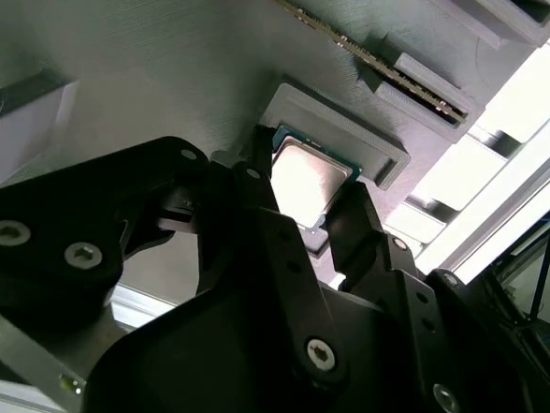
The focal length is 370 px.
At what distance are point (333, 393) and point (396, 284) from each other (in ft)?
0.150

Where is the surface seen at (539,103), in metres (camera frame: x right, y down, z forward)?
(0.108, -0.042, 0.148)

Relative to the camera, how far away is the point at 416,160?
155 mm

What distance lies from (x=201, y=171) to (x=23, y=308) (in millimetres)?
59

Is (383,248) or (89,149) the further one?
(89,149)

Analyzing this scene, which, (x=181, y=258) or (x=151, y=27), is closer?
(x=151, y=27)

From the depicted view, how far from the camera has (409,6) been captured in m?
0.124

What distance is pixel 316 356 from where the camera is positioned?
0.214 ft

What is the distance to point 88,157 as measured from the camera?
6.23 inches

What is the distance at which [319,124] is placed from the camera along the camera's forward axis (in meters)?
0.137

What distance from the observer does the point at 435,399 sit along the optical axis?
6.7 cm

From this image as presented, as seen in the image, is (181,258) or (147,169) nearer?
(147,169)

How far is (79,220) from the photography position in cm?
7.5

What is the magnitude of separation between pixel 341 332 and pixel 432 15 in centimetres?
11.1

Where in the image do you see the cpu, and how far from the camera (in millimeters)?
[306,184], 148 millimeters

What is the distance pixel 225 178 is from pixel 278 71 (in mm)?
48

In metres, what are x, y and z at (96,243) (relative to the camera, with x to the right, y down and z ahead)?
(-0.035, 0.007, 0.072)

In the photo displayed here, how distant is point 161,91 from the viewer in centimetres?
14.2

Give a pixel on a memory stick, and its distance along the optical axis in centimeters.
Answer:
(354,46), 11.0 centimeters
